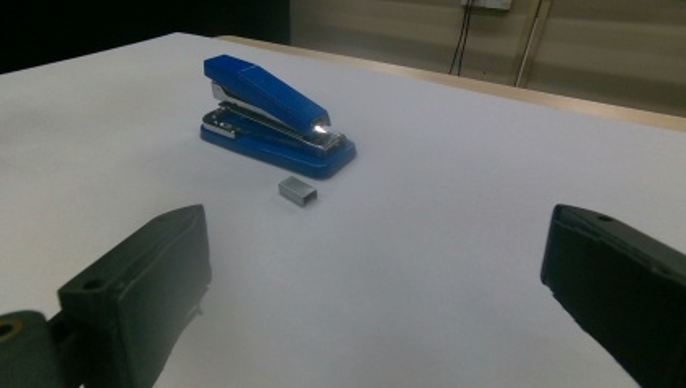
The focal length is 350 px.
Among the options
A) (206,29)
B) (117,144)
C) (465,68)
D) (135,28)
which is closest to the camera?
(117,144)

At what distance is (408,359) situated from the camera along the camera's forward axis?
0.146m

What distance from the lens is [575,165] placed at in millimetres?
262

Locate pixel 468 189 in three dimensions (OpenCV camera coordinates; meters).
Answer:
(0.086, -0.002, 0.239)

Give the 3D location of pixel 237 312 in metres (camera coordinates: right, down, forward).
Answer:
(-0.049, 0.056, 0.164)

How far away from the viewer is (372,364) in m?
0.144

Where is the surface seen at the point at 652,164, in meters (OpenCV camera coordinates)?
(0.233, -0.022, 0.262)

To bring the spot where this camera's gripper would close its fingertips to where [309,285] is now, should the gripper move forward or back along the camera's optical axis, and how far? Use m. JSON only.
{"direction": "forward", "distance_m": 0.064}

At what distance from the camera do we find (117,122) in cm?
32.6

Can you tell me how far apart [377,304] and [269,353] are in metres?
0.053

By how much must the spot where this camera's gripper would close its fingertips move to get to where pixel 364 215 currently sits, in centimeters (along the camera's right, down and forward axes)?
(0.5, 0.7, 10.6)

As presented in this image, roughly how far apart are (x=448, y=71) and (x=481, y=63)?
0.407 ft

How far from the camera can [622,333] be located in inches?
2.46

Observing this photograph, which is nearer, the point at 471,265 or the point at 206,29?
the point at 471,265

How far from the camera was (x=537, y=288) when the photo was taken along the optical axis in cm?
17.4

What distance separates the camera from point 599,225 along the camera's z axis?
0.069 metres

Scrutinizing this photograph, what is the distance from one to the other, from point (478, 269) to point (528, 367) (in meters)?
0.053

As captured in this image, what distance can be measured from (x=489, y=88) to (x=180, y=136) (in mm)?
370

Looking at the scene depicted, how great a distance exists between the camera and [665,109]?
117.7cm

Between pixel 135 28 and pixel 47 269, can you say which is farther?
pixel 135 28

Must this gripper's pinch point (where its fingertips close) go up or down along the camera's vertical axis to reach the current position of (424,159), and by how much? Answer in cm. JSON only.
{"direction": "up", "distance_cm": 3.3}

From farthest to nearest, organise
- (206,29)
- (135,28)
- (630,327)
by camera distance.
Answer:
(206,29)
(135,28)
(630,327)

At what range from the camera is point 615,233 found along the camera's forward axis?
0.066 metres

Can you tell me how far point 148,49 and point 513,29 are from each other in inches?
48.42

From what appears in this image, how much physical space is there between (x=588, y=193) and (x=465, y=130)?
10.9cm

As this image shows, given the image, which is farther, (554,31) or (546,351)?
(554,31)

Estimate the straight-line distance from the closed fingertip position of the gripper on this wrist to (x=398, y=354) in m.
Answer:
0.073
